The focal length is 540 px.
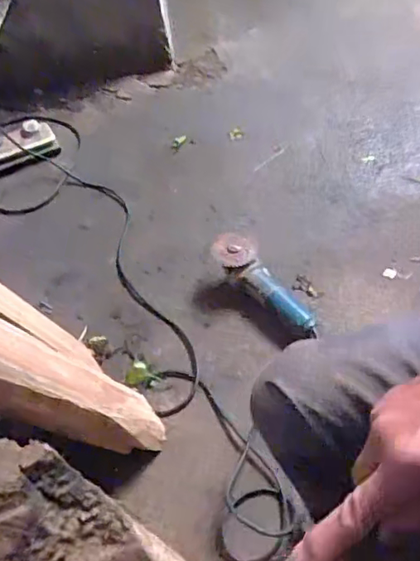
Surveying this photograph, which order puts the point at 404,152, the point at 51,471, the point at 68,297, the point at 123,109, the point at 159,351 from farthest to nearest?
the point at 123,109
the point at 404,152
the point at 68,297
the point at 159,351
the point at 51,471

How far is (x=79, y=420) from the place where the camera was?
0.767m

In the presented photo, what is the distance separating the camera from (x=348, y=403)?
17.65 inches

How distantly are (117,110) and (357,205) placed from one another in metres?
0.857

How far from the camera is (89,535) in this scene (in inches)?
22.22

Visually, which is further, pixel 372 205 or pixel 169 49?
pixel 169 49

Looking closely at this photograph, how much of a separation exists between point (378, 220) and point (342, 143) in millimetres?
324

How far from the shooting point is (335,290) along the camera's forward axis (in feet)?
3.686

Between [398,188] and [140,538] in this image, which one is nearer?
[140,538]

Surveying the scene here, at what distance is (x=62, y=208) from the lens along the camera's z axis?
4.824ft

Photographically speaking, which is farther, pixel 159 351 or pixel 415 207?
pixel 415 207

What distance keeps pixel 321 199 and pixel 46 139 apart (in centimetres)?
79.2

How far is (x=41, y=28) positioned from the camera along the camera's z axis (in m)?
1.517

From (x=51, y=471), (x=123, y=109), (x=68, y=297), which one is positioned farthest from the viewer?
(x=123, y=109)

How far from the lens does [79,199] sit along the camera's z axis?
146.1 centimetres

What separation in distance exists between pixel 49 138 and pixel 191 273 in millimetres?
633

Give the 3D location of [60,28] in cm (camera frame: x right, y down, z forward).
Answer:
(-42.1, -71.5, 153.3)

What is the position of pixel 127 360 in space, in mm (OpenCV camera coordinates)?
(-156, 151, 1068)

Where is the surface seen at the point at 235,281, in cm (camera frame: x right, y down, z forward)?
(5.4, 0.1, 111.1)

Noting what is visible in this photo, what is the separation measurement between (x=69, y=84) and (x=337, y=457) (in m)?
1.511

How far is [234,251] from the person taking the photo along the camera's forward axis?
111.4cm

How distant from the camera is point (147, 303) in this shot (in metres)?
1.182

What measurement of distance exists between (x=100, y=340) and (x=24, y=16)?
955 millimetres
